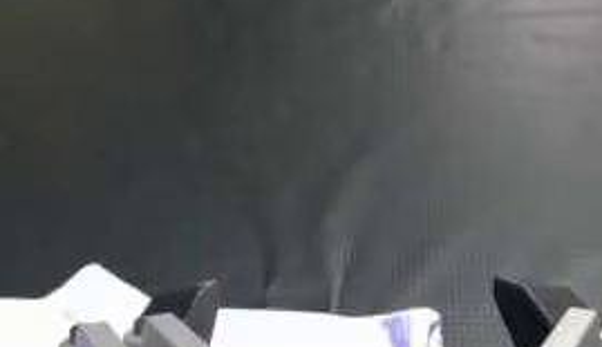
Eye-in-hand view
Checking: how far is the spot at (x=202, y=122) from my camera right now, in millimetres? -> 381 millimetres.
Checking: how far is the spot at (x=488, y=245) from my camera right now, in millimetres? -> 291 millimetres.
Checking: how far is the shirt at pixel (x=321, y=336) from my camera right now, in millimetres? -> 278 millimetres.
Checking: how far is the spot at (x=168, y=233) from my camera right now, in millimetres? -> 325 millimetres.
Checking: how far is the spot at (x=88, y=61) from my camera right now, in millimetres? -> 445 millimetres.
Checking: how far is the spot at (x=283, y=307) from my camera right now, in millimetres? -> 284 millimetres.
